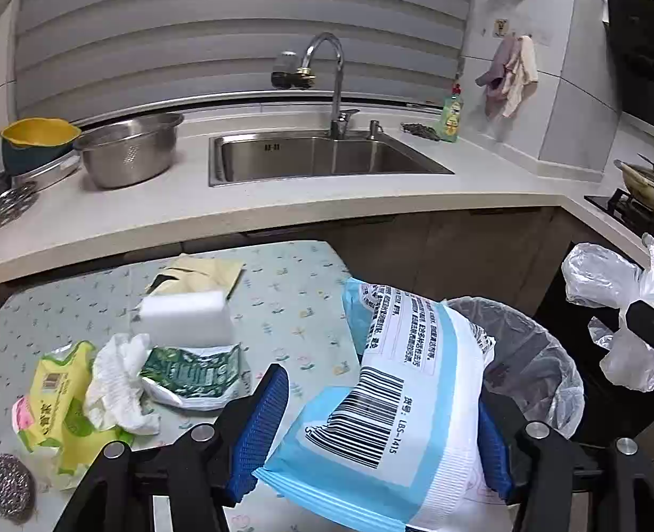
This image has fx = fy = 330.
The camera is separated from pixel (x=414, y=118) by 45.0 in.
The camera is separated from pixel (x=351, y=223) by 24.3 in.
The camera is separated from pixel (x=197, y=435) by 2.9 in.
